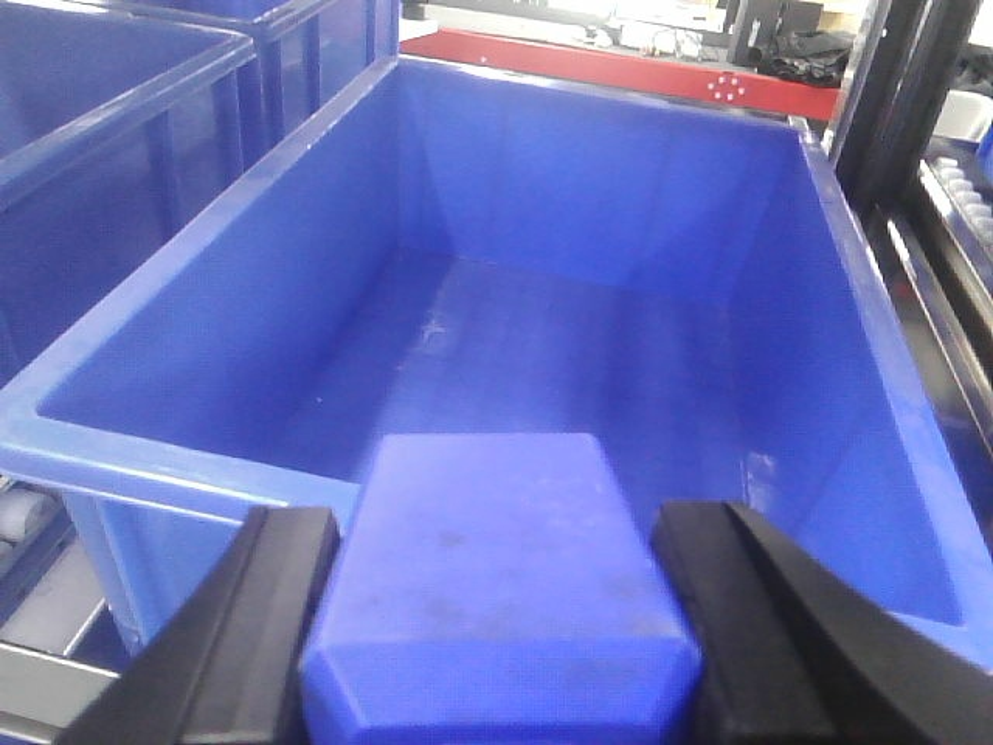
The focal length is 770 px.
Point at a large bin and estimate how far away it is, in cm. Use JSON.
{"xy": [474, 249], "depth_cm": 71.0}
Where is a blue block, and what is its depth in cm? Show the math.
Position in the image: (498, 606)
Opposite edges: (328, 589), (669, 589)
Apparent size = 669 - 328 = 341 px
Real size: about 3.6 cm
Distance from the camera = focal length * real size / apparent size = 770 * 3.6 / 341 = 8.1 cm
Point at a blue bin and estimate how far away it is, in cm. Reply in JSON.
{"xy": [315, 45], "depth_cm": 79.1}
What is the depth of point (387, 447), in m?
0.109
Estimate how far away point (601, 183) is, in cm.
66.3
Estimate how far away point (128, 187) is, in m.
0.522
